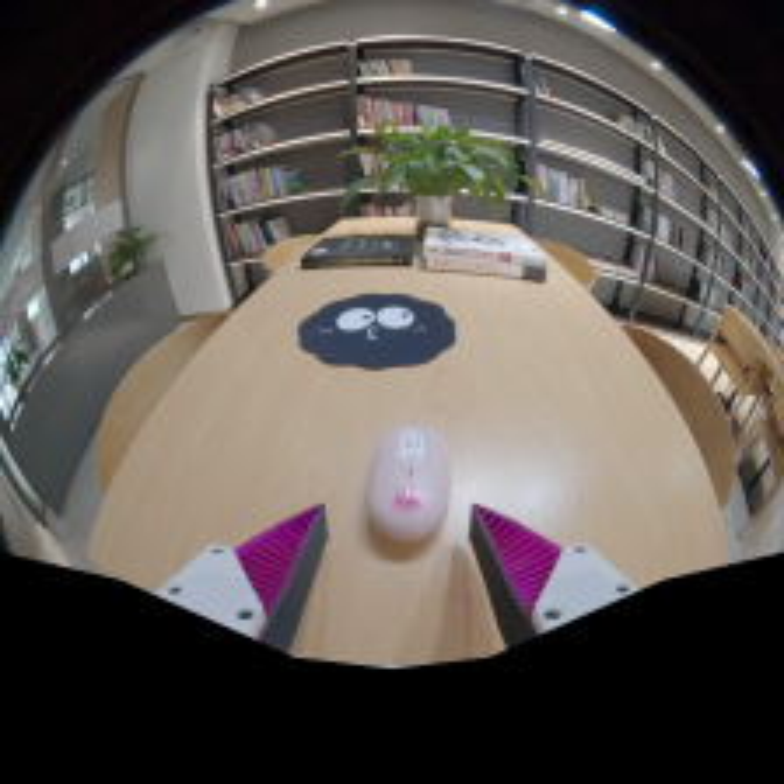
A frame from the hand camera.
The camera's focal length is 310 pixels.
Q: Relative to the mouse located at [411, 484], does the potted plant located at [428, 166] belong to the foreground or the background of the shot?
A: The background
Q: If the potted plant located at [428, 166] and the mouse located at [411, 484] were lined up directly in front of the lens without changing how far each is from it, which would be at least partly hidden, the mouse located at [411, 484] or the potted plant located at [428, 166]?
A: The potted plant
